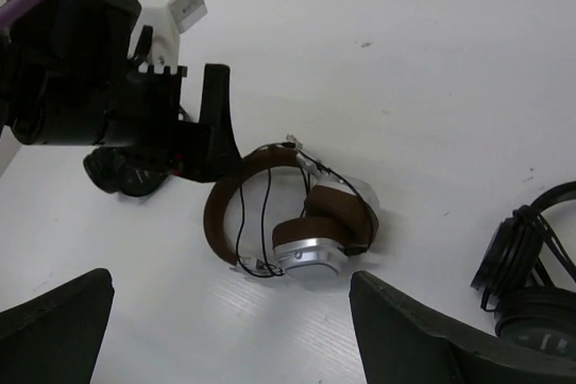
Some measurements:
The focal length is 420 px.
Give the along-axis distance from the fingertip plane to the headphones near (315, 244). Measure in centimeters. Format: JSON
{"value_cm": 16}
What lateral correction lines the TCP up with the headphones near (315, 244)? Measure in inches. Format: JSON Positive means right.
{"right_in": 3}
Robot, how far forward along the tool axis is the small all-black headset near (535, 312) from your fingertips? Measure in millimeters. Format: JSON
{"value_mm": 67}
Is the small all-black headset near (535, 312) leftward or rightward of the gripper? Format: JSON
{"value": "right"}
